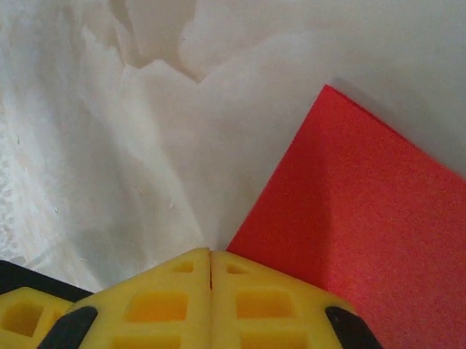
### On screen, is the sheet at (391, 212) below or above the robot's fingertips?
above

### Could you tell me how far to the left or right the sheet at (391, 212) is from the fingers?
right: 0.03 meters

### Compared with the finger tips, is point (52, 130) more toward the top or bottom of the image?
top

